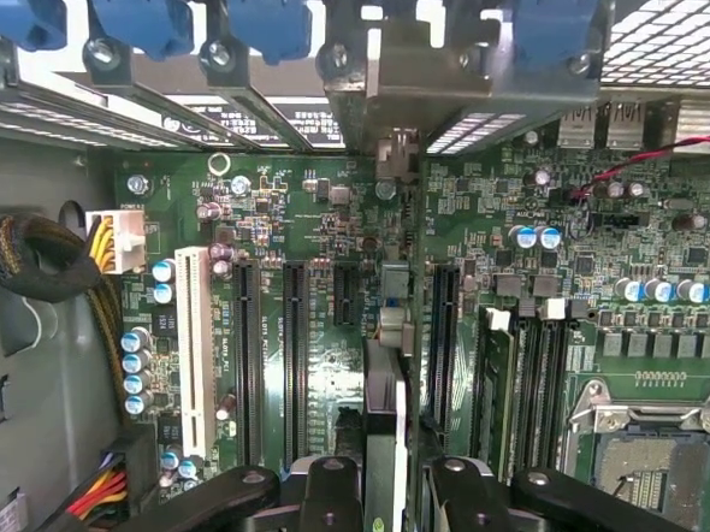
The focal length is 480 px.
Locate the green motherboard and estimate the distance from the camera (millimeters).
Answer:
[338,213], 194 millimeters

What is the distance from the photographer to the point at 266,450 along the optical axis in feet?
0.674

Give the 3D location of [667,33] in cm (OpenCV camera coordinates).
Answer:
(6.8, -5.1, 10.3)

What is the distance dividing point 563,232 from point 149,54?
0.547 ft

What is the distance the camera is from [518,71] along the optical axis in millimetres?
80

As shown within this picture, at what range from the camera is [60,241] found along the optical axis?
156 millimetres

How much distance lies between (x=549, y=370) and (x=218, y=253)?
14.4cm

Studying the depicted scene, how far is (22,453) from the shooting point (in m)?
0.154

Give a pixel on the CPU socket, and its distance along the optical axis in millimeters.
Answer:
[658,448], 201 millimeters

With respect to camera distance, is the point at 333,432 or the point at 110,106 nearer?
the point at 110,106

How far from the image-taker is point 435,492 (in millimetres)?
94

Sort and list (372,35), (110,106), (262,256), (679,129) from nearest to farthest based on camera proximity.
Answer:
(372,35)
(110,106)
(679,129)
(262,256)

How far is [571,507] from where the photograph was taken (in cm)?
8.7

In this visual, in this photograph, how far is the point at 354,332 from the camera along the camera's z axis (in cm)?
19.9

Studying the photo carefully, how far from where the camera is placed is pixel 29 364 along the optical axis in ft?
0.516

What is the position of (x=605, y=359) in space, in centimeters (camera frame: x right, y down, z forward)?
(10.7, 4.0, 19.8)

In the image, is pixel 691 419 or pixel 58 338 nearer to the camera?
pixel 58 338

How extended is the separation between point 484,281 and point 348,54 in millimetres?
133

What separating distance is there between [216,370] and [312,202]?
0.268ft

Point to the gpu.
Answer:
[385, 402]
